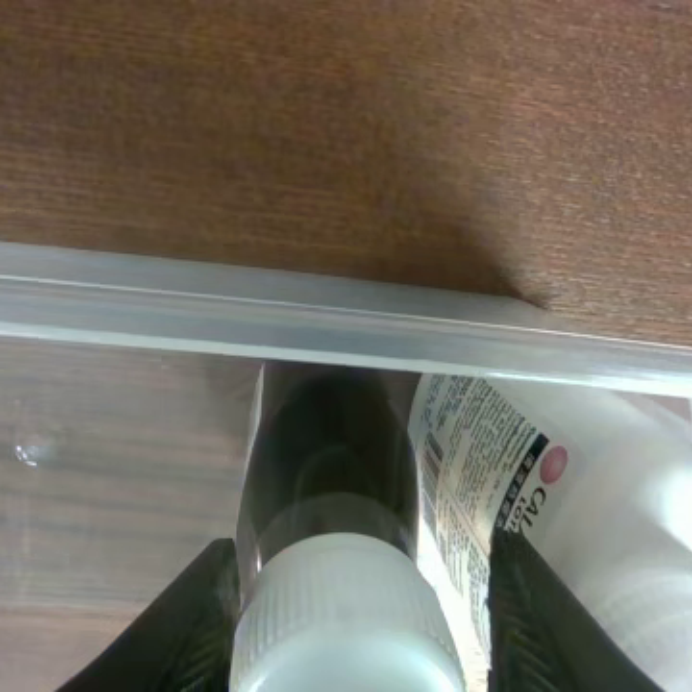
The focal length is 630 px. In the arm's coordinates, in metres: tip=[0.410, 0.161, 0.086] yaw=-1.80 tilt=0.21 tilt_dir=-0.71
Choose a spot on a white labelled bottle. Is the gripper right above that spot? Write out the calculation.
White labelled bottle: pixel (606, 504)
Where the gripper would land: (339, 572)
Offset right in the image ≈ 0.039 m
Offset up in the image ≈ 0.011 m
Image right, in the arm's axes = (cos(yaw), sin(yaw)) = (cos(-1.80), sin(-1.80)) = (-0.227, -0.974)
Image up, in the arm's axes = (-sin(yaw), cos(yaw)) = (0.974, -0.227)
Move = offset right × image right + offset up × image up = 0.039 × (-0.227, -0.974) + 0.011 × (0.974, -0.227) = (0.002, -0.040) m
Goal = tip + move = (0.410, 0.161) + (0.002, -0.040) = (0.412, 0.121) m
Length of the move = √(0.002² + (-0.040)²) = 0.040 m
Lined up (within 0.02 m)? 0.040 ≥ 0.02, so no
